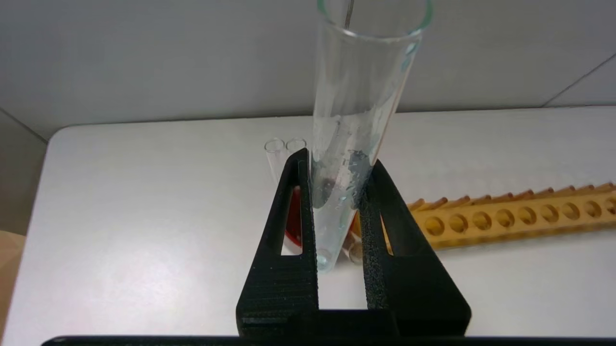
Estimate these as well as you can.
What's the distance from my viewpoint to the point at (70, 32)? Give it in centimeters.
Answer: It's 30 cm away.
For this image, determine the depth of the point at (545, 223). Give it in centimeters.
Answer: It's roughly 36 cm from the lens.
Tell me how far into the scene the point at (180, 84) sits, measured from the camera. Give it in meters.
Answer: The camera is 0.39 m from the point at (180, 84).
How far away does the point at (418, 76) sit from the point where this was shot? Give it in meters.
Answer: About 0.43 m.
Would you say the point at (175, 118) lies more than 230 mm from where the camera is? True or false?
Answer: true
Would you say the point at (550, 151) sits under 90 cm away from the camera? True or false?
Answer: true
